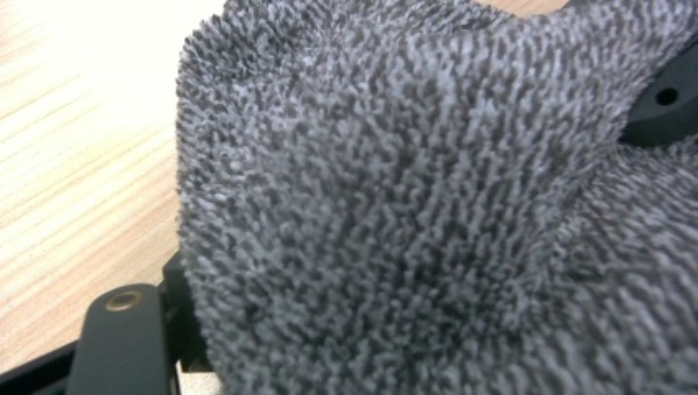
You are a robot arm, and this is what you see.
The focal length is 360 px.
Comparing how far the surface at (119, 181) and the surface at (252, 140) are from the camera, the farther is the surface at (119, 181).
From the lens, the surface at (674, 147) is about 3 inches away.
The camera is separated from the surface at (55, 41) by 6 inches.
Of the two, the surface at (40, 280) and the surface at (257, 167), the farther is the surface at (40, 280).
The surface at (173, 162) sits 5 inches from the camera.
